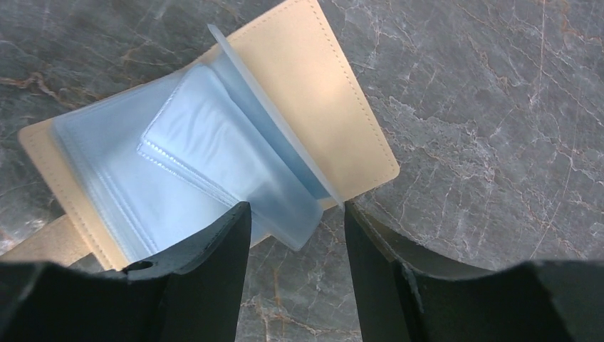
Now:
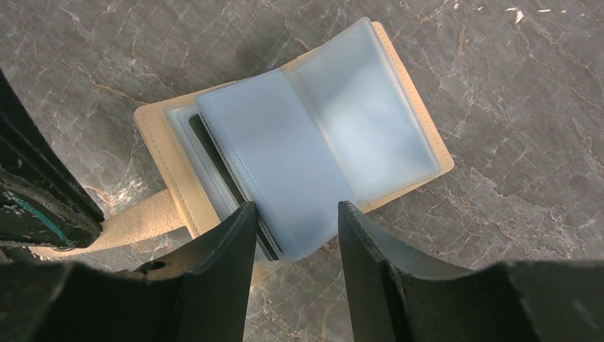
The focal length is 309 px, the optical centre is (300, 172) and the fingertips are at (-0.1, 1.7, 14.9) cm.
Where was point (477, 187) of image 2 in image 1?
[399, 115]
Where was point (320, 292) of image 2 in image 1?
[266, 252]
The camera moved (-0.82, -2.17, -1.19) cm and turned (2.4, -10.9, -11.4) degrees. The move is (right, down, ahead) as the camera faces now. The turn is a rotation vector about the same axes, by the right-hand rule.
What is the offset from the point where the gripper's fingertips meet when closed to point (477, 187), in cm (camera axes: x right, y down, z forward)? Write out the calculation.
Same point in image 1: (399, 115)
Lens distortion: small
With the camera's turn undone = (399, 115) rotated by (-2.4, 10.9, 11.4) degrees = (477, 152)
Shift in y = 152 - 187 = -35 px
Pixels from centre = 152 - 172 = -20 px
Depth = (focal length * move down - pixels from centre * move ahead) / shift = (309 * (-2.17) - (-20) * (-1.19)) / (-35) = (-670.53 - 23.8) / (-35) = -694.33 / (-35) = 19.8 cm
Right of the camera = (x - centre x) * depth / focal length = (477 - 300) * 19.8 / 309 = 11.3 cm
Down from the camera = (y - centre y) * depth / focal length = (187 - 172) * 19.8 / 309 = 1.0 cm
From the fingertips = (right, down, depth) - fingertips = (11.3, 1.0, 19.8) - (-0.1, 1.7, 14.9) = (11.4, -0.7, 4.9) cm
Would the fingertips close on that exact spot? no
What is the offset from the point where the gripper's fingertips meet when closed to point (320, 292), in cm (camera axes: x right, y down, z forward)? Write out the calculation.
Same point in image 1: (266, 252)
Lens distortion: small
With the camera's turn undone = (266, 252) rotated by (-2.4, 10.9, 11.4) degrees = (308, 263)
Shift in y = 263 - 292 = -29 px
Pixels from centre = 263 - 172 = 91 px
Depth = (focal length * move down - pixels from centre * move ahead) / shift = (309 * (-2.17) - 91 * (-1.19)) / (-29) = (-670.53 - (-108.29)) / (-29) = -562.24 / (-29) = 19.4 cm
Right of the camera = (x - centre x) * depth / focal length = (320 - 300) * 19.4 / 309 = 1.3 cm
Down from the camera = (y - centre y) * depth / focal length = (292 - 172) * 19.4 / 309 = 7.5 cm
From the fingertips = (right, down, depth) - fingertips = (1.3, 7.5, 19.4) - (-0.1, 1.7, 14.9) = (1.4, 5.8, 4.5) cm
Would the fingertips close on that exact spot? no
